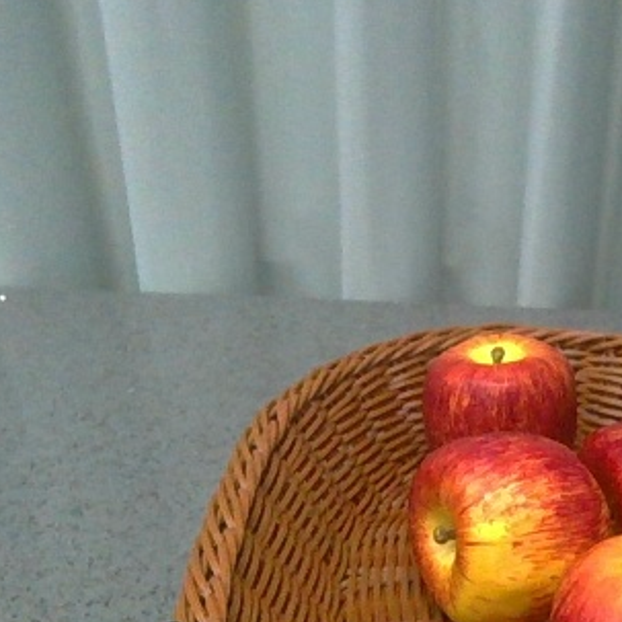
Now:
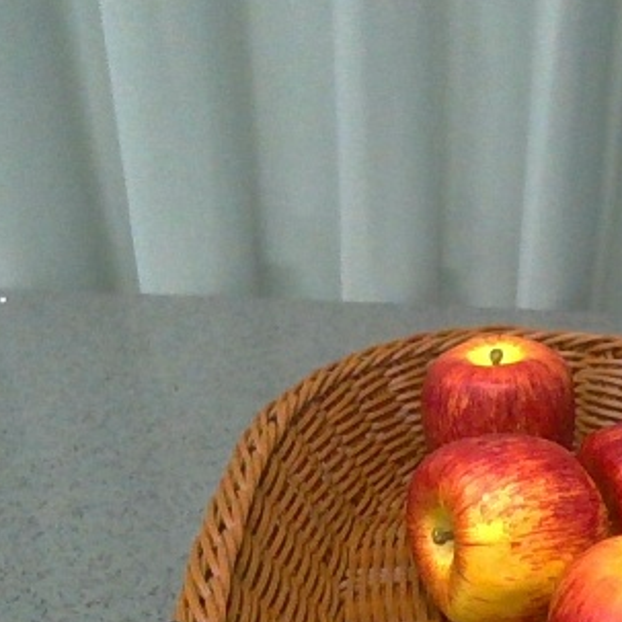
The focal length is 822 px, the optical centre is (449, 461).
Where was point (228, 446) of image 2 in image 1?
[229, 445]
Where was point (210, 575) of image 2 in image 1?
[211, 574]
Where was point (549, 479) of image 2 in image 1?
[551, 478]
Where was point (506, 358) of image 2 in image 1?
[507, 356]
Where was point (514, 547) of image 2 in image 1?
[516, 546]
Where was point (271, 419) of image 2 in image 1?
[272, 418]
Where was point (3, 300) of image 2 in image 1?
[2, 298]
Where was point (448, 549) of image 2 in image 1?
[450, 548]
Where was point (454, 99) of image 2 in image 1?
[455, 97]
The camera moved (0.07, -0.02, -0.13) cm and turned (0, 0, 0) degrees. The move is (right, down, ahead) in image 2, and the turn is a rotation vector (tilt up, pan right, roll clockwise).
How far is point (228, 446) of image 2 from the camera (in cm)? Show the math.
Same point in image 1: (229, 445)
Lens distortion: small
Without the rotation = (229, 445) rotated by (0, 0, 0) degrees = (229, 445)
Disparity in x = 229 - 228 = 1 px, too small to triangulate
Depth by eye ≈ 44.7 cm
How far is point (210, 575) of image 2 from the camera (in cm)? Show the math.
Same point in image 1: (211, 574)
Lens distortion: small
Without the rotation = (211, 574) rotated by (0, 0, 0) degrees = (211, 574)
Disparity in x = 211 - 210 = 1 px, too small to triangulate
Depth by eye ≈ 24.8 cm
